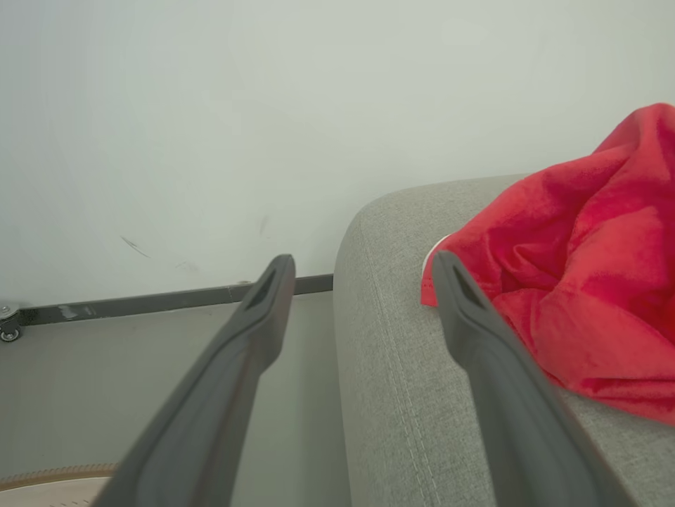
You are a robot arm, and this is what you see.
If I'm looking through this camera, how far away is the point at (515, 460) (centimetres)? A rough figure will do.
6 cm
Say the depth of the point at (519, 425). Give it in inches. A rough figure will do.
2 in
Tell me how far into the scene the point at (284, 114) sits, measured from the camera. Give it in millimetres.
605 mm
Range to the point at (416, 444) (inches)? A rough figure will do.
7 in
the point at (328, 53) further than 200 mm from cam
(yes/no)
Yes
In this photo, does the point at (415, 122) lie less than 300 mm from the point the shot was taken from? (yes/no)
No
